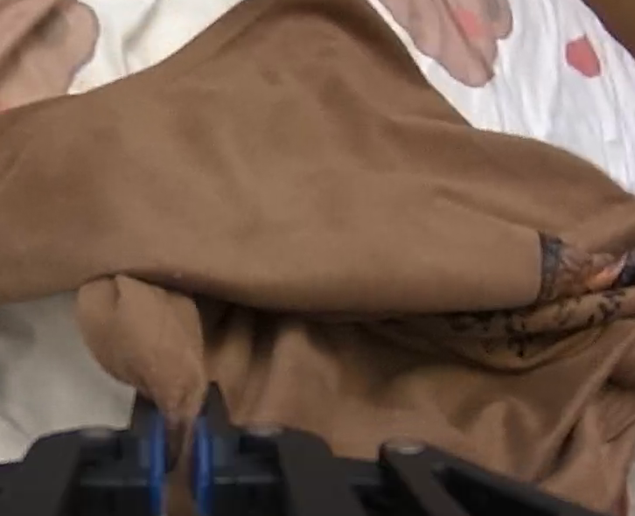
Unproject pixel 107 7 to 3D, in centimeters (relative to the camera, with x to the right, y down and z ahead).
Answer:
(-11.8, -14.6, 33.5)

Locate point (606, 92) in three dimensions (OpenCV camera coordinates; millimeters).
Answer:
(337, -179, 658)

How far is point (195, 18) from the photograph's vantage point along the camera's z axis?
37.2cm

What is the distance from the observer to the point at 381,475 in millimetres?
95

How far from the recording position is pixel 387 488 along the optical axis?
9.2cm

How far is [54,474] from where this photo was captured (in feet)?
0.261

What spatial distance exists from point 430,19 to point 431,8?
14mm

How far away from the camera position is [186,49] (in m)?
0.328

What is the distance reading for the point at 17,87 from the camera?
0.294m

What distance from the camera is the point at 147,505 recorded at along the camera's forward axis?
9.1 centimetres

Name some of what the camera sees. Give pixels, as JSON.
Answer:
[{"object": "brown garment", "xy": [293, 175]}]

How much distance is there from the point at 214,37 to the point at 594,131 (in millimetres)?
447

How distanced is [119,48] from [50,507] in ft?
1.027

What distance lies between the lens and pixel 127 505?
90 mm

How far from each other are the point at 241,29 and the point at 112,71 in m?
0.080
